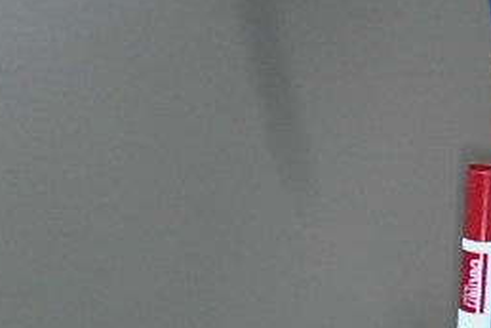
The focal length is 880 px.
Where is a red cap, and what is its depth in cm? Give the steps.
Location: (482, 222)
Endpoints: (480, 241), (485, 165)
Size in the image = sqrt((485 - 480)**2 + (241 - 165)**2) = 76 px
Actual size ~ 3.3 cm
Depth = focal length * actual size / size in the image = 880 * 3.3 / 76 = 38.2 cm
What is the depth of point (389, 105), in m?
0.389
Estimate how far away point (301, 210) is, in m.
0.420
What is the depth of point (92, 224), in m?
0.471
